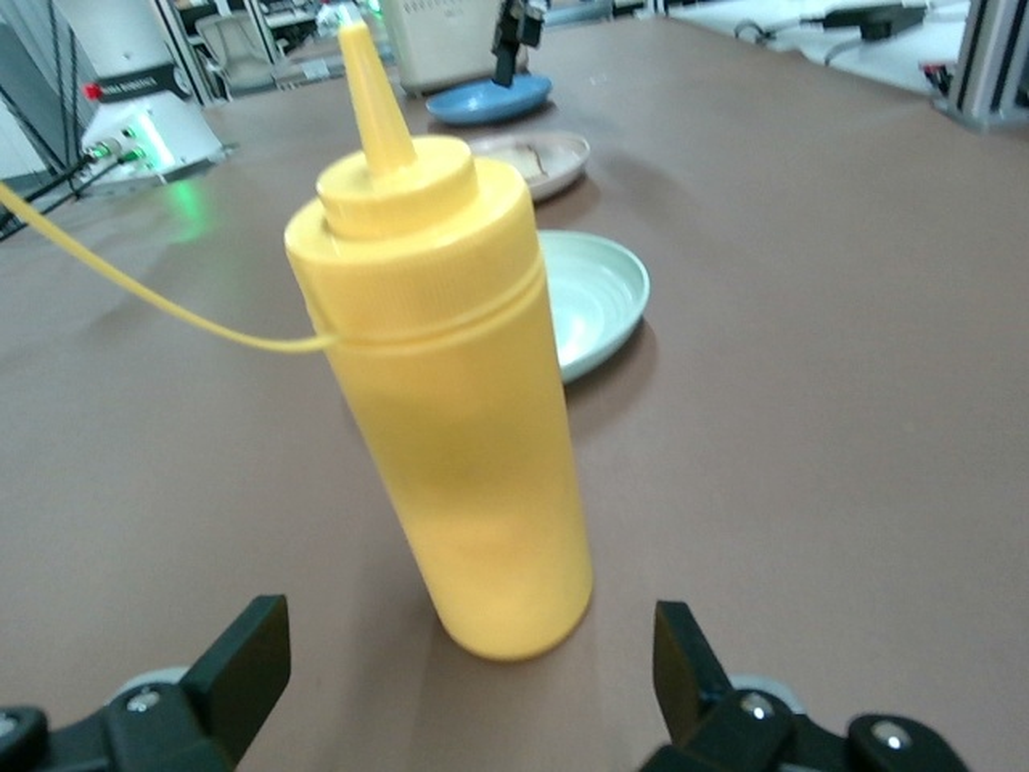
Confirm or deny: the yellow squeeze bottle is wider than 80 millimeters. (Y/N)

N

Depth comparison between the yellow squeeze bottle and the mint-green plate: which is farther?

The mint-green plate

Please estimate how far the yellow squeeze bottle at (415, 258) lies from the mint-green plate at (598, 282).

316 millimeters

